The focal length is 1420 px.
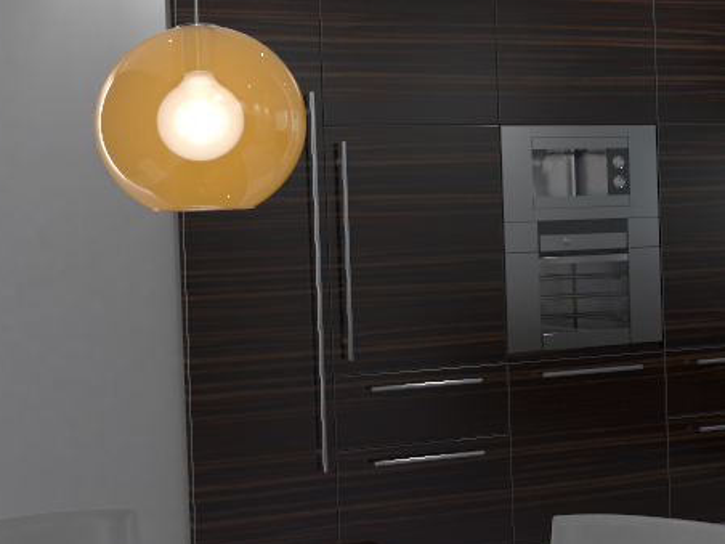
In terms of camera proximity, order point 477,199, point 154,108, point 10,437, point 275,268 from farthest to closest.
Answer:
point 477,199
point 275,268
point 10,437
point 154,108

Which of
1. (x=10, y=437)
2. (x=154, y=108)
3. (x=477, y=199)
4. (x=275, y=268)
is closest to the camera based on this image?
(x=154, y=108)

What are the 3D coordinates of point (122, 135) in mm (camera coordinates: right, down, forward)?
(-384, -218, 2262)

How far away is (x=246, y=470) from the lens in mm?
5537

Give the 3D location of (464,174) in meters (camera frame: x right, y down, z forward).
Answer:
(0.42, -0.41, 5.92)

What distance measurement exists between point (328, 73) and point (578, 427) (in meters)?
1.88

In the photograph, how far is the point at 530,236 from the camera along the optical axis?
19.9ft

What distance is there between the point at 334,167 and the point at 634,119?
1452 mm

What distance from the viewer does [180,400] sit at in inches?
216

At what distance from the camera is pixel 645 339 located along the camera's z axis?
6.31 m

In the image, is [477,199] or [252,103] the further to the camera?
[477,199]

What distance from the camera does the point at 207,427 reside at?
547 centimetres

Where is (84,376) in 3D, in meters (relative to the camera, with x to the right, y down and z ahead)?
(-1.05, 0.39, 5.32)

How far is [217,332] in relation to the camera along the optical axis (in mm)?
5482

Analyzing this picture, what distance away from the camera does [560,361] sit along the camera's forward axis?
6129mm

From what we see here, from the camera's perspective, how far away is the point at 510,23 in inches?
236

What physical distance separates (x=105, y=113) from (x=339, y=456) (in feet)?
11.7

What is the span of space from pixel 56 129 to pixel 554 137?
2.13 meters

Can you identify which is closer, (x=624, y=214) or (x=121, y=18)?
(x=121, y=18)

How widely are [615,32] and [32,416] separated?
9.75 feet

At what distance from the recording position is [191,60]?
88.5 inches

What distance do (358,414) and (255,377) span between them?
47 cm
